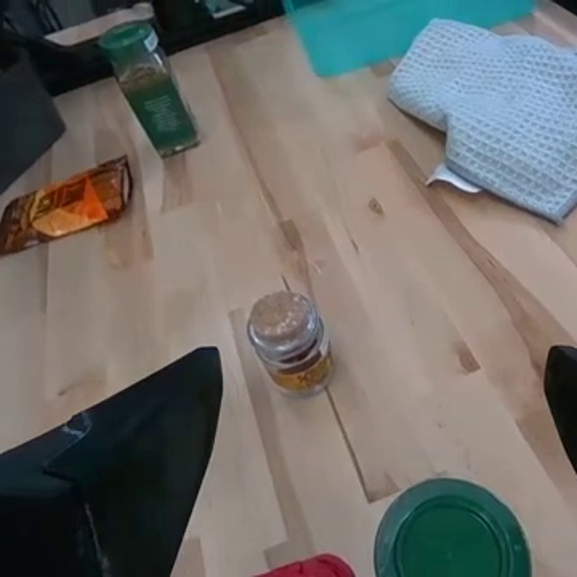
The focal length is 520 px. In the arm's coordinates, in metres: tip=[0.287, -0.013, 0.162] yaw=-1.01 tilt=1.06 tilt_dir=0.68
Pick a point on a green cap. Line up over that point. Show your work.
Green cap: pixel (451, 534)
Spot straight below the gripper: (427, 484)
Offset right in the image ≈ 0.006 m
Offset up in the image ≈ -0.015 m
Image right, in the arm's axes = (cos(yaw), sin(yaw)) = (cos(-1.01), sin(-1.01)) = (0.532, -0.847)
Image up, in the arm's axes = (-sin(yaw), cos(yaw)) = (0.847, 0.532)
Move = offset right × image right + offset up × image up = 0.006 × (0.532, -0.847) + (-0.015) × (0.847, 0.532) = (-0.010, -0.013) m
Goal = tip + move = (0.287, -0.013) + (-0.010, -0.013) = (0.277, -0.026) m
Distance to move = √((-0.010)² + (-0.013)²) = 0.016 m
Lined up already (within 0.02 m)? 0.016 < 0.02, so yes
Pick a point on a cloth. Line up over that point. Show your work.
Cloth: pixel (536, 109)
Spot straight below the gripper: (427, 484)
Offset right in the image ≈ 0.103 m
Offset up in the image ≈ 0.298 m
Image right, in the arm's axes = (cos(yaw), sin(yaw)) = (cos(-1.01), sin(-1.01)) = (0.532, -0.847)
Image up, in the arm's axes = (-sin(yaw), cos(yaw)) = (0.847, 0.532)
Move = offset right × image right + offset up × image up = 0.103 × (0.532, -0.847) + 0.298 × (0.847, 0.532) = (0.307, 0.071) m
Goal = tip + move = (0.287, -0.013) + (0.307, 0.071) = (0.594, 0.058) m
Distance to move = √(0.307² + 0.071²) = 0.315 m
Lined up already (within 0.02 m)? 0.315 ≥ 0.02, so no
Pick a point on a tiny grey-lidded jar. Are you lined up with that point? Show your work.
Tiny grey-lidded jar: pixel (287, 334)
Spot straight below the gripper: (427, 484)
Offset right in the image ≈ -0.067 m
Offset up in the image ≈ 0.096 m
Image right, in the arm's axes = (cos(yaw), sin(yaw)) = (cos(-1.01), sin(-1.01)) = (0.532, -0.847)
Image up, in the arm's axes = (-sin(yaw), cos(yaw)) = (0.847, 0.532)
Move = offset right × image right + offset up × image up = -0.067 × (0.532, -0.847) + 0.096 × (0.847, 0.532) = (0.046, 0.108) m
Goal = tip + move = (0.287, -0.013) + (0.046, 0.108) = (0.333, 0.095) m
Distance to move = √(0.046² + 0.108²) = 0.117 m
Lined up (within 0.02 m)? 0.117 ≥ 0.02, so no
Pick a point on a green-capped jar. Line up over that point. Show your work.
Green-capped jar: pixel (130, 45)
Spot straight below the gripper: (427, 484)
Offset right in the image ≈ -0.202 m
Offset up in the image ≈ 0.353 m
Image right, in the arm's axes = (cos(yaw), sin(yaw)) = (cos(-1.01), sin(-1.01)) = (0.532, -0.847)
Image up, in the arm's axes = (-sin(yaw), cos(yaw)) = (0.847, 0.532)
Move = offset right × image right + offset up × image up = -0.202 × (0.532, -0.847) + 0.353 × (0.847, 0.532) = (0.192, 0.359) m
Goal = tip + move = (0.287, -0.013) + (0.192, 0.359) = (0.479, 0.346) m
Distance to move = √(0.192² + 0.359²) = 0.407 m
Lined up already (within 0.02 m)? 0.407 ≥ 0.02, so no
